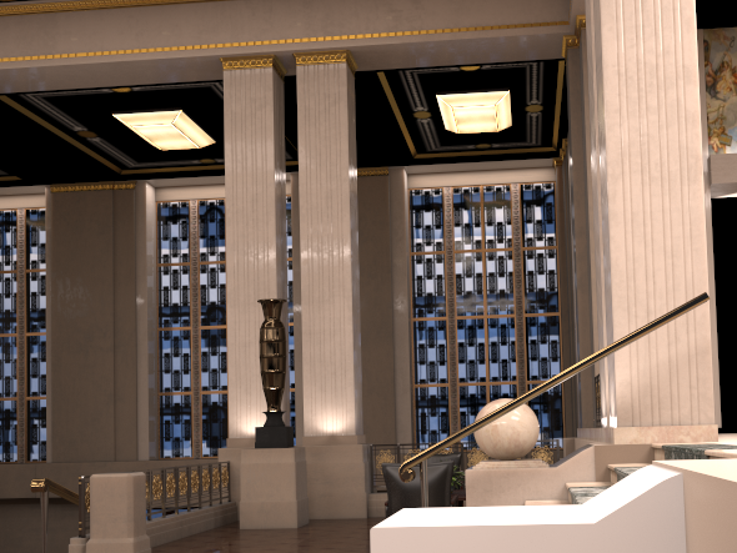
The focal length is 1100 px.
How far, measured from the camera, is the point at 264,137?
15388 millimetres

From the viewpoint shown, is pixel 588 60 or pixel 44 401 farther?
pixel 44 401

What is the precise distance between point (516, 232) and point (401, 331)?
307 centimetres

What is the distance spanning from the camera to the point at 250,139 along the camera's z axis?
15411mm

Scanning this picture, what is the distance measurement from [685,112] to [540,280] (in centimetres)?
1384

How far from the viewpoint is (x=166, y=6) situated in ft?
51.4

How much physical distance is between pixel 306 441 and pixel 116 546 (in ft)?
17.7

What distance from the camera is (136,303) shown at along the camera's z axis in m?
22.4

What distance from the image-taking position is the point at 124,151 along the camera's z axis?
2104cm

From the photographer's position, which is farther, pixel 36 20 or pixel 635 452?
pixel 36 20

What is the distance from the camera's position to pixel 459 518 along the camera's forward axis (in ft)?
11.4

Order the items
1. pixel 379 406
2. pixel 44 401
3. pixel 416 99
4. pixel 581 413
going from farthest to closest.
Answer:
1. pixel 44 401
2. pixel 379 406
3. pixel 416 99
4. pixel 581 413

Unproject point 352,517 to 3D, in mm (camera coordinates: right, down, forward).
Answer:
(-206, 3145, 14193)

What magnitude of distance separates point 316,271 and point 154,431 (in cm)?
880

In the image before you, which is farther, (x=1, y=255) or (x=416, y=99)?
(x=1, y=255)

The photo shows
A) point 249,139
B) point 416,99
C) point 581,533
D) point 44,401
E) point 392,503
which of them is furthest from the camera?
point 44,401

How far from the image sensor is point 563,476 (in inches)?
310

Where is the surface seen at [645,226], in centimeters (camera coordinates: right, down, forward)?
(204, -37, 807)

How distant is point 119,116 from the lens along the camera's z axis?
18.5 meters

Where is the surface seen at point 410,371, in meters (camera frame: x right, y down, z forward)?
(0.82, 1.87, 21.54)

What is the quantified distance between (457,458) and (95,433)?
10.9 metres

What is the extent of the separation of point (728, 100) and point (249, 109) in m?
6.47

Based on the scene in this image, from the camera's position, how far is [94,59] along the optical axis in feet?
51.6
